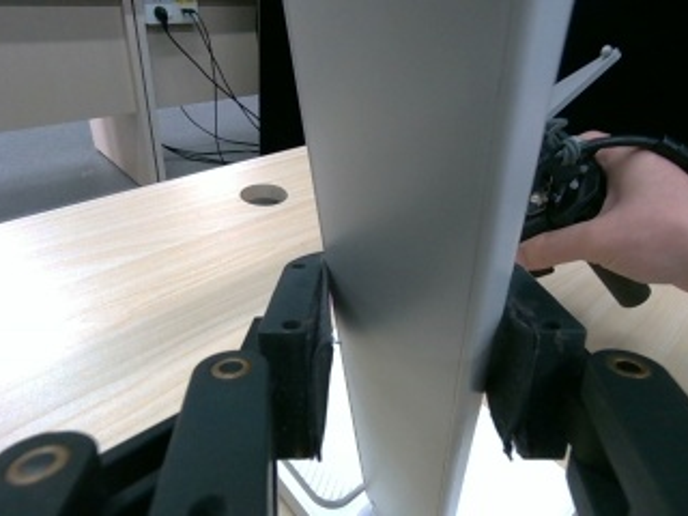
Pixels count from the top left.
- Give the depth of the stem seen at (x=424, y=162) relative to the camera.
- 0.063m
- please estimate depth for the spot at pixel (x=463, y=181)
- 0.060m
- How far back is the spot at pixel (x=9, y=190) relative to the spot at pixel (x=250, y=480), as seen by the camera?
- 1.675m
- Let me check the distance from the stem seen at (x=424, y=162) to the spot at pixel (x=9, y=190).
- 2.073m
